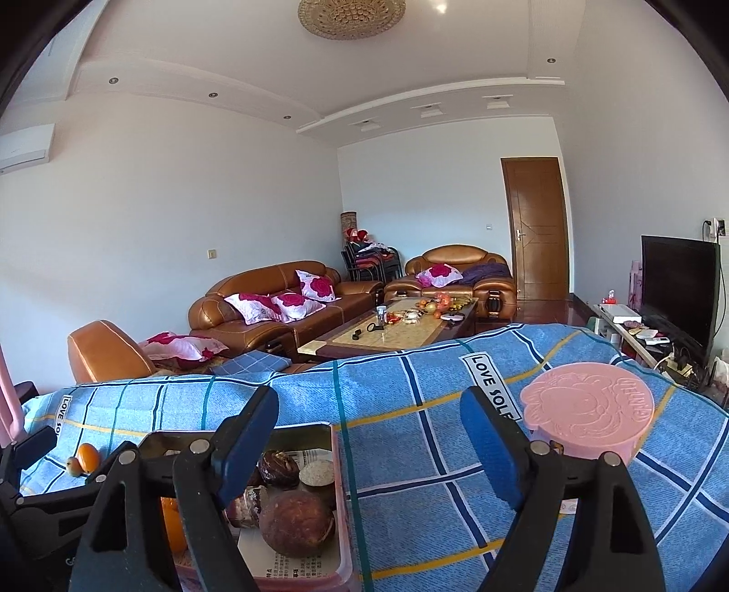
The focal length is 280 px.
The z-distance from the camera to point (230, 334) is 1.84 meters.
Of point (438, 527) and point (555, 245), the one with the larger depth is point (555, 245).
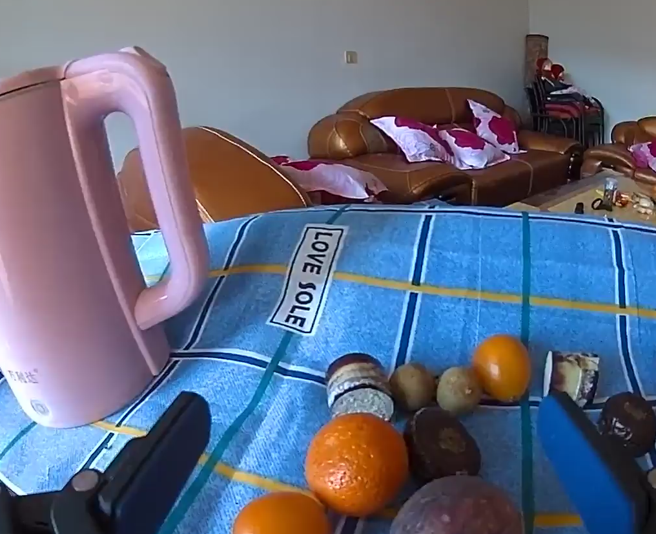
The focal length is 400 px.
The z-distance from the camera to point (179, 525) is 0.15 meters.
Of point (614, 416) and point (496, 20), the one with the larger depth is point (496, 20).
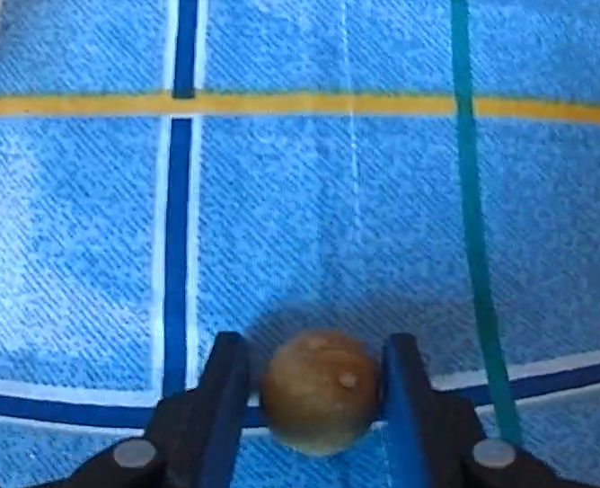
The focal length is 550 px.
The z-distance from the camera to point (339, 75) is 0.15 meters.
